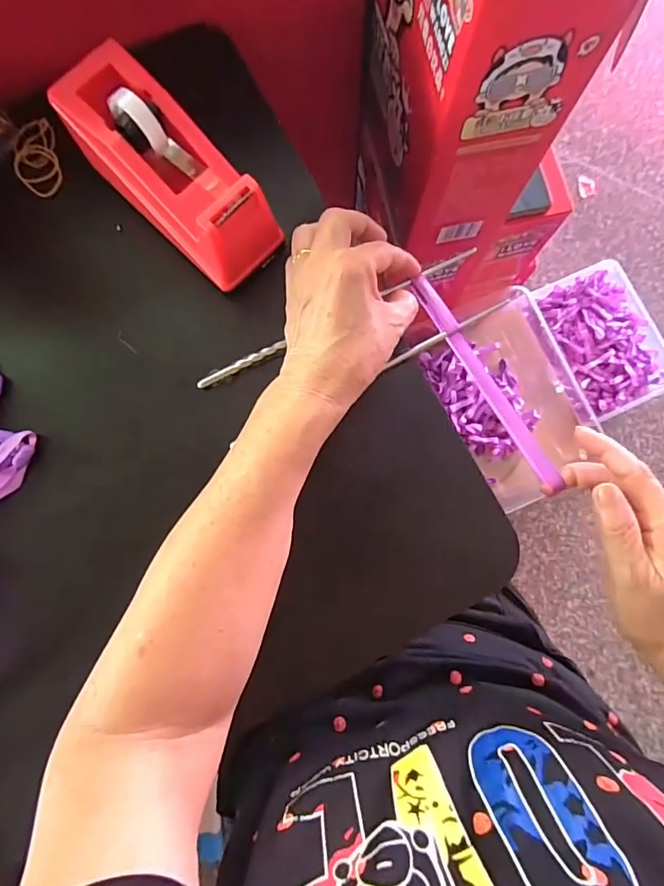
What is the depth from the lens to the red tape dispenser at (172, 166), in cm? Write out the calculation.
Edge pixels: (70, 69), (264, 263)
Physical size across the line of sight ≈ 18.2 cm
Size in the image = √((264 - 70)² + (263 - 69)²) = 274 px
Focal length ≈ 470 px
Distance from the camera = focal length · physical size / size in the image = 470 · 18.2 / 274 = 31.2 cm
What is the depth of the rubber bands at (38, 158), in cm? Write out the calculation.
Edge pixels: (29, 121), (45, 199)
Physical size across the line of sight ≈ 6.1 cm
Size in the image = √((45 - 29)² + (199 - 121)²) = 80 px
Distance from the camera = focal length · physical size / size in the image = 470 · 6.1 / 80 = 35.8 cm
